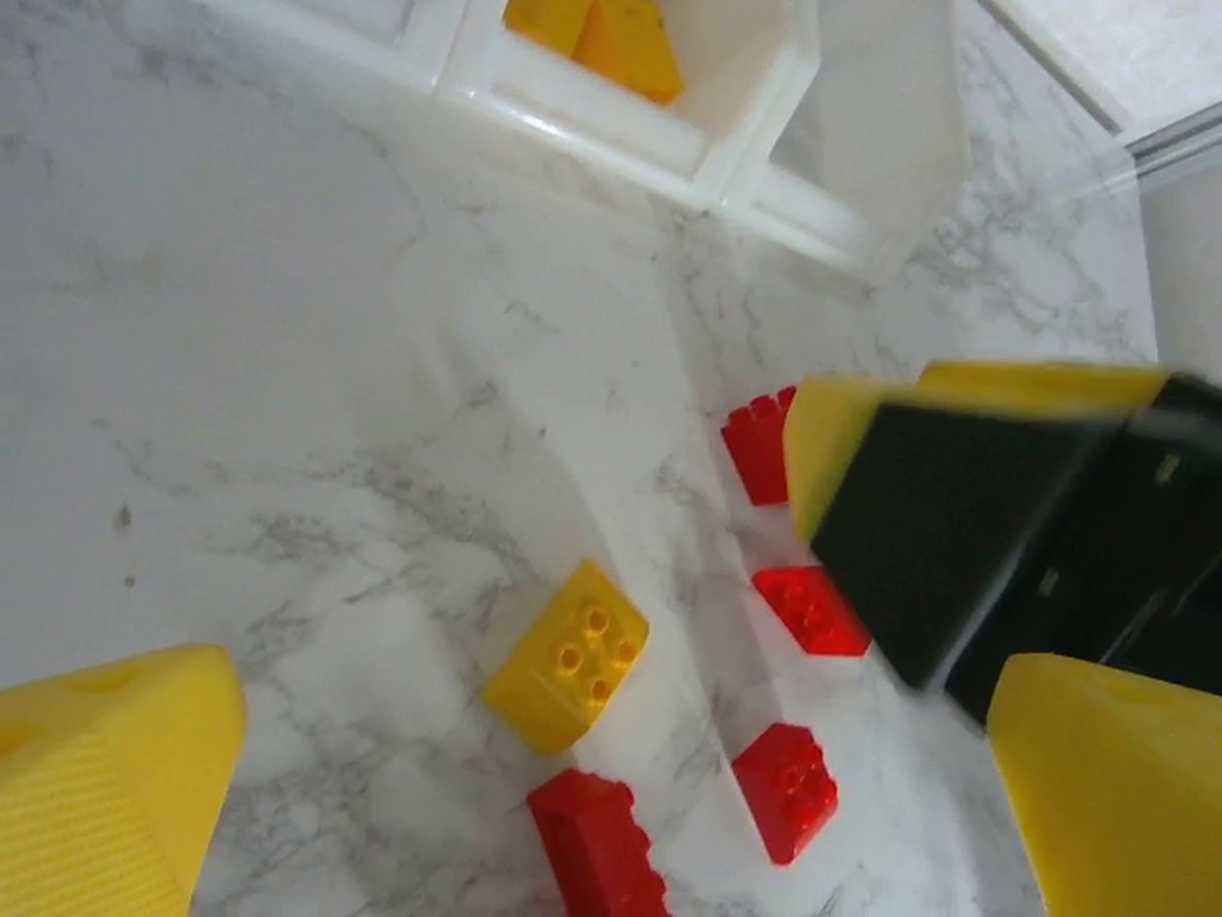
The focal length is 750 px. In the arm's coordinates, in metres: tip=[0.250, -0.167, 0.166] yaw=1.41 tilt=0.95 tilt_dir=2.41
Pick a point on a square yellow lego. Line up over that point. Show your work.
Square yellow lego: pixel (558, 682)
Spot straight below the gripper: (297, 654)
Offset right in the image ≈ 0.077 m
Offset up in the image ≈ -0.008 m
Image right, in the arm's axes = (cos(yaw), sin(yaw)) = (cos(1.41), sin(1.41)) = (0.160, 0.987)
Image up, in the arm's axes = (-sin(yaw), cos(yaw)) = (-0.987, 0.160)
Move = offset right · image right + offset up · image up = 0.077 · (0.160, 0.987) + (-0.008) · (-0.987, 0.160) = (0.020, 0.075) m
New position = tip + move = (0.250, -0.167) + (0.020, 0.075) = (0.270, -0.092) m
Length of the move = √(0.020² + 0.075²) = 0.078 m
Already lined up (within 0.02 m)? 0.078 ≥ 0.02, so no
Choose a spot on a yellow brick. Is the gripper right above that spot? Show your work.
Yellow brick: pixel (625, 46)
Spot straight below the gripper: (297, 654)
Offset right in the image ≈ 0.088 m
Offset up in the image ≈ 0.231 m
Image right, in the arm's axes = (cos(yaw), sin(yaw)) = (cos(1.41), sin(1.41)) = (0.160, 0.987)
Image up, in the arm's axes = (-sin(yaw), cos(yaw)) = (-0.987, 0.160)
Move = offset right · image right + offset up · image up = 0.088 · (0.160, 0.987) + 0.231 · (-0.987, 0.160) = (-0.214, 0.124) m
New position = tip + move = (0.250, -0.167) + (-0.214, 0.124) = (0.036, -0.043) m
Length of the move = √((-0.214)² + 0.124²) = 0.247 m
Lined up (within 0.02 m)? 0.247 ≥ 0.02, so no
